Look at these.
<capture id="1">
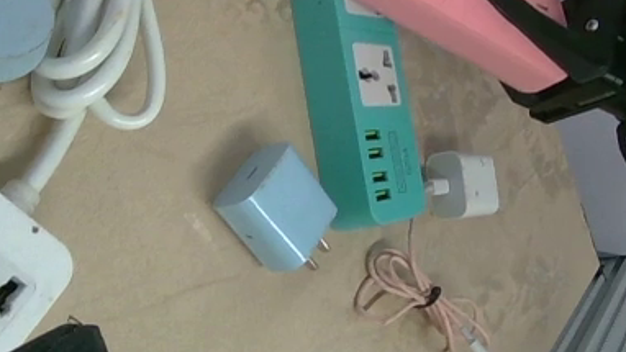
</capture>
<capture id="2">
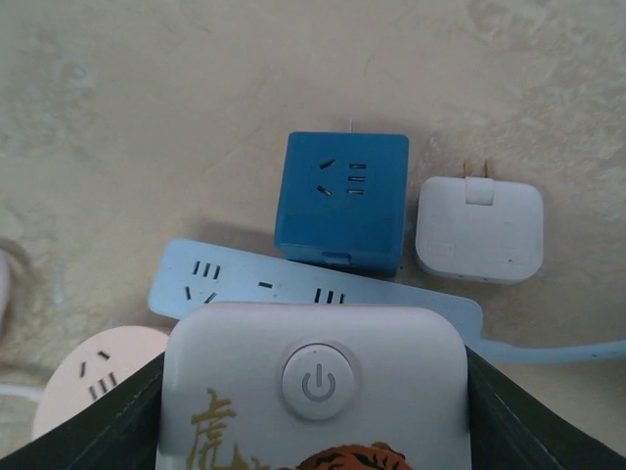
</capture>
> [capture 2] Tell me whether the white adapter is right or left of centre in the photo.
right
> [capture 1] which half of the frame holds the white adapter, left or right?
right
